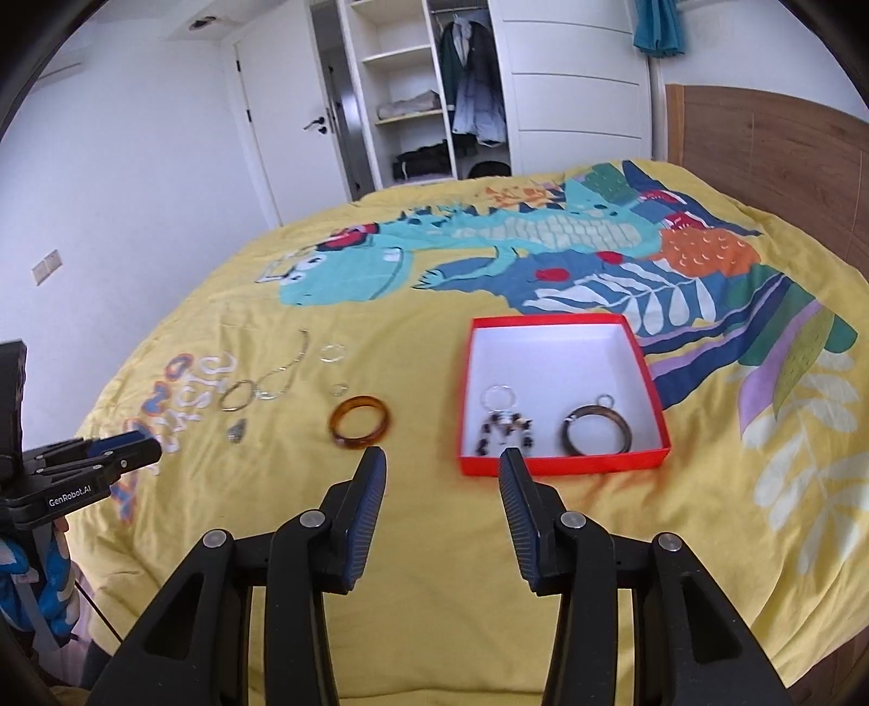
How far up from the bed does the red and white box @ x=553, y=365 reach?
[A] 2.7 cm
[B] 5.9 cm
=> A
